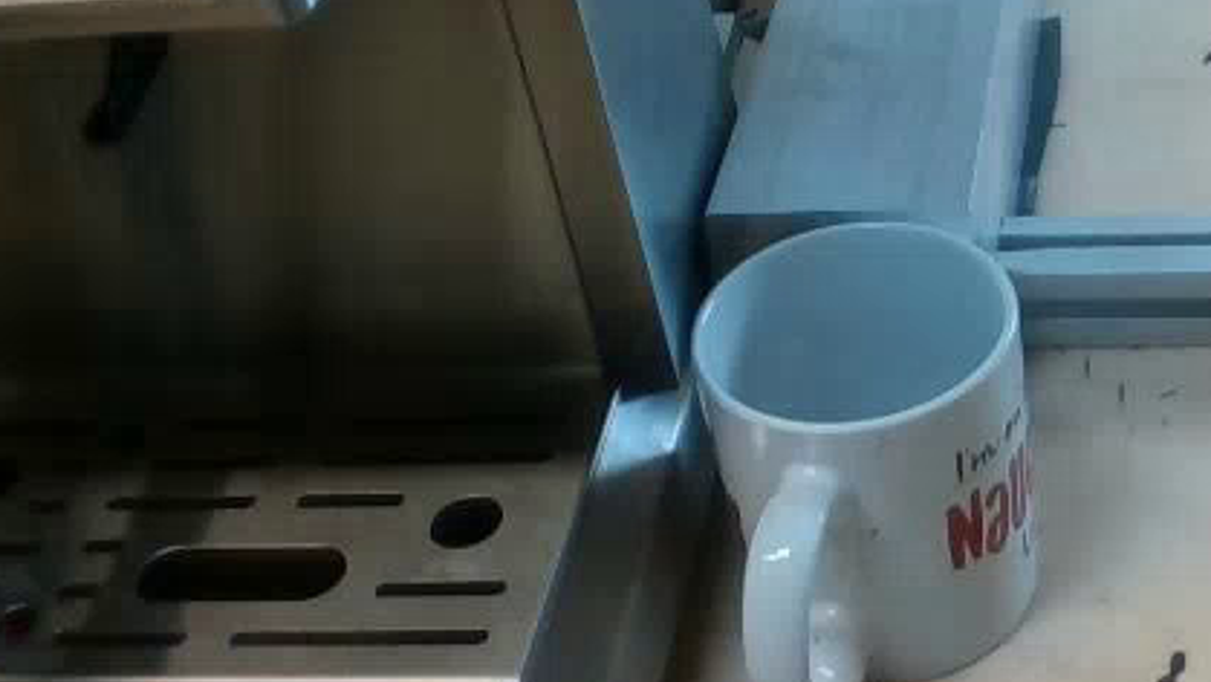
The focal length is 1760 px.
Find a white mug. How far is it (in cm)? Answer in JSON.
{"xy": [874, 481], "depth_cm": 41.7}
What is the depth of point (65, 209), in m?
0.481
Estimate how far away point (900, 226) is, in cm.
45.7
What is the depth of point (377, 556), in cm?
45.0
